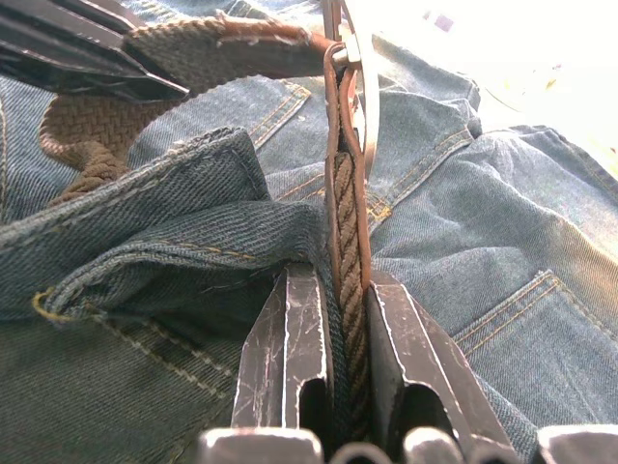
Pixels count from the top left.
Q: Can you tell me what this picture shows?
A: Worn black gripper fingers are pinching a brown braided belt along with some denim, with blue jeans spread out around them and another dark gripper at the upper left by the belt's other part.
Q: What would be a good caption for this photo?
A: A robot gripper holds a braided brown belt against a pair of blue jeans.
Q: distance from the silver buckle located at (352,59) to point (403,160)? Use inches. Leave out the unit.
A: 6.5
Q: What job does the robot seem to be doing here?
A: It seems to be handling a belt on a pair of jeans, perhaps threading it through or taking it off.
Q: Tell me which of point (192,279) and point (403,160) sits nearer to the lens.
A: point (192,279)
